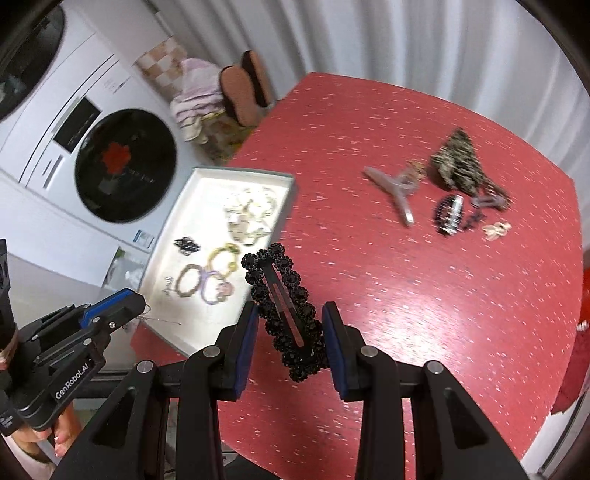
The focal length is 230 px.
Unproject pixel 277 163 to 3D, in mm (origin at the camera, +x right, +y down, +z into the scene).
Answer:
(-19, -153, 369)

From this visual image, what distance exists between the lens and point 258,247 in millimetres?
319

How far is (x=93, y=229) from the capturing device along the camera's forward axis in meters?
0.69

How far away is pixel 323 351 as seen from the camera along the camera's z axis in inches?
4.36

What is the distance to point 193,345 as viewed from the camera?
0.30 m

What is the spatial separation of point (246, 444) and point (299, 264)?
277 millimetres

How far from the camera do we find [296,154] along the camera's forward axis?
0.36 m

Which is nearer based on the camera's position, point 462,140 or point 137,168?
point 462,140

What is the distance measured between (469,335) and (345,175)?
288 mm

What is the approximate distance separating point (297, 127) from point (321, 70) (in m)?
0.44

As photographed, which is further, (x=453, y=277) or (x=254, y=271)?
(x=453, y=277)

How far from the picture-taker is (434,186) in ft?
0.91

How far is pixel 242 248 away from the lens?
0.33 m

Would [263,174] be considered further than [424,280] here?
Yes

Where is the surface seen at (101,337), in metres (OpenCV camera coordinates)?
(-0.133, 0.060, 0.112)

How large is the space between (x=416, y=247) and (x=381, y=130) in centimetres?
22.0

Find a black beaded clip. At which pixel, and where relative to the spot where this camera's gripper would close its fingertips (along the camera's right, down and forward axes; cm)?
(285,312), offset (-0.2, -0.5, -1.3)

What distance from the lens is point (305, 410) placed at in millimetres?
235
